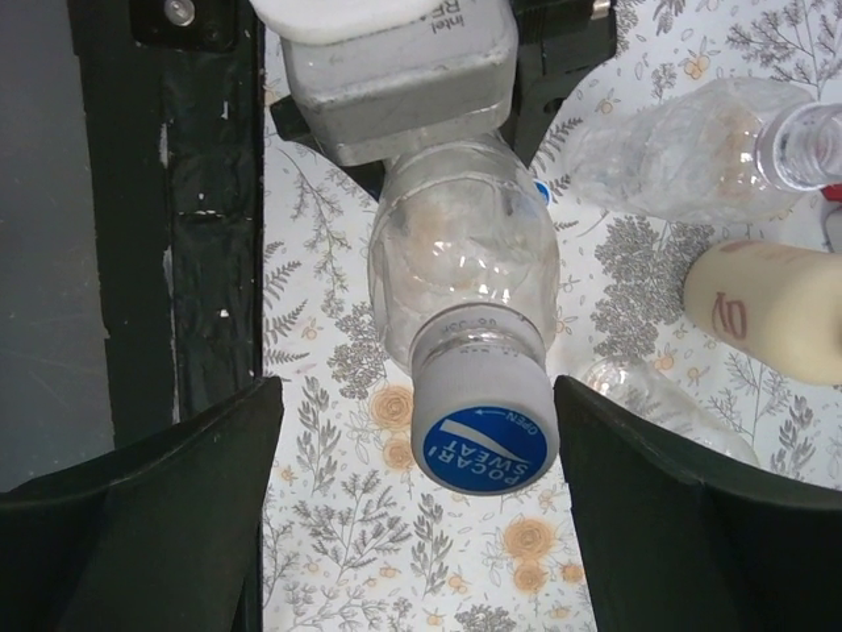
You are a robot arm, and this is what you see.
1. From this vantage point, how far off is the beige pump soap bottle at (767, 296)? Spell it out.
thirty centimetres
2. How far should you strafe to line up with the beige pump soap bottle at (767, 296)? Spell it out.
right: twenty centimetres
